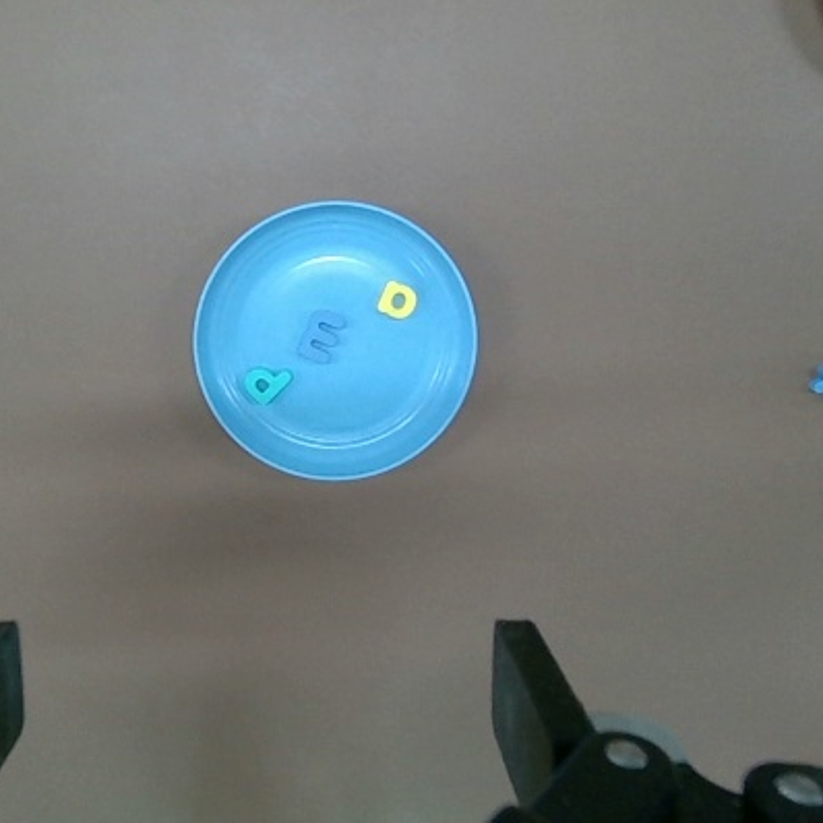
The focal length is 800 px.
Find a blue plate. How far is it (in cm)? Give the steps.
Location: (356, 427)
Edge pixels: (236, 241), (435, 440)
Size in the image = √((435 − 236)² + (440 − 241)²) = 281 px
Physical size ≈ 19.7 cm
Distance from the camera = focal length × physical size ÷ size in the image = 800 × 19.7 ÷ 281 = 56.1 cm
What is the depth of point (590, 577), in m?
0.615
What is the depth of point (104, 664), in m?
0.616
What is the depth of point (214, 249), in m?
0.573
